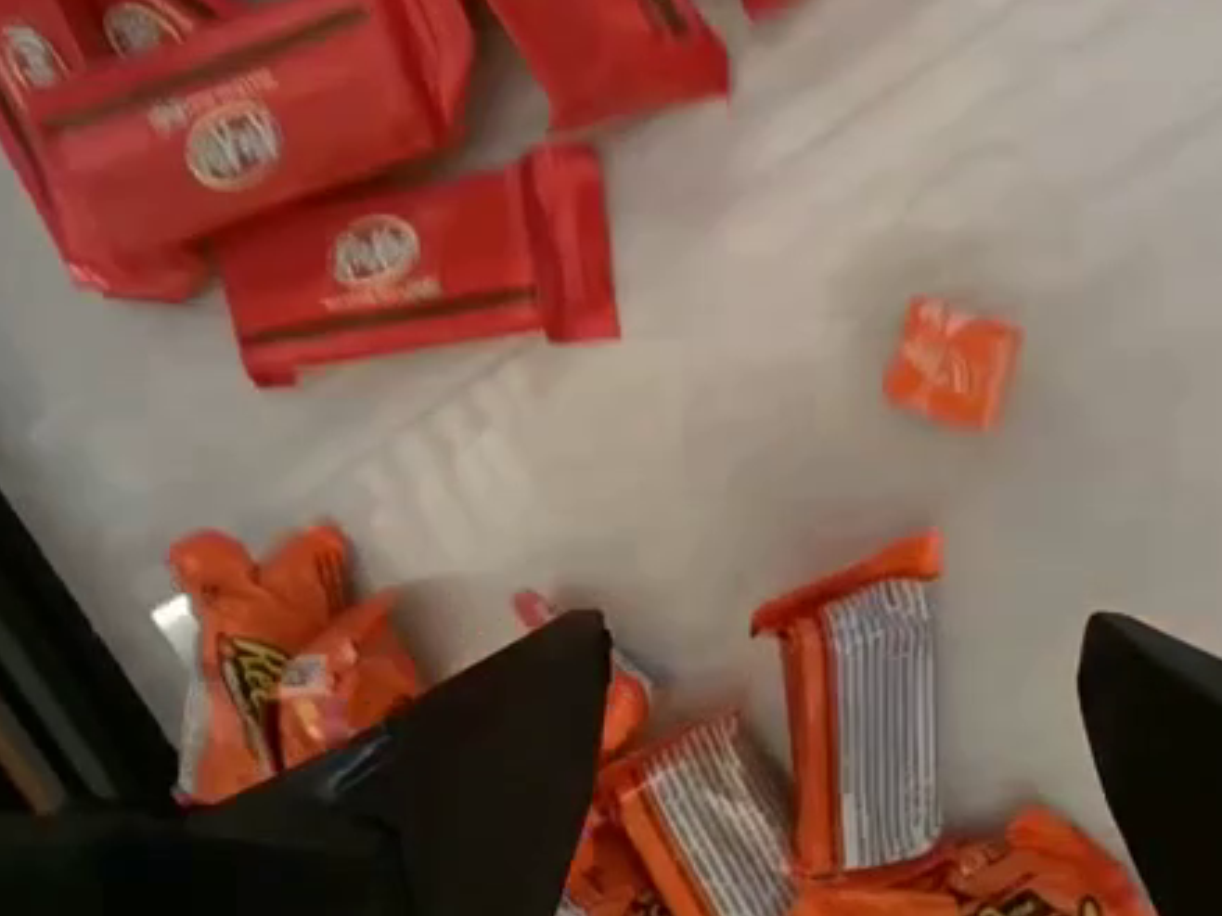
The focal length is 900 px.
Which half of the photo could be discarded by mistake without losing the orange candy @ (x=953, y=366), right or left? Left
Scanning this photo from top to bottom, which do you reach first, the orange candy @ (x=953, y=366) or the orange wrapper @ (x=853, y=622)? The orange candy
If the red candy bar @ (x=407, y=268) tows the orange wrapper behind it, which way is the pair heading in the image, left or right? Left
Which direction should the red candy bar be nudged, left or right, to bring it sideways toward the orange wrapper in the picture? Right
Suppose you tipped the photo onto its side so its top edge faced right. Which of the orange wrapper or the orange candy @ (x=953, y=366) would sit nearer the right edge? The orange candy
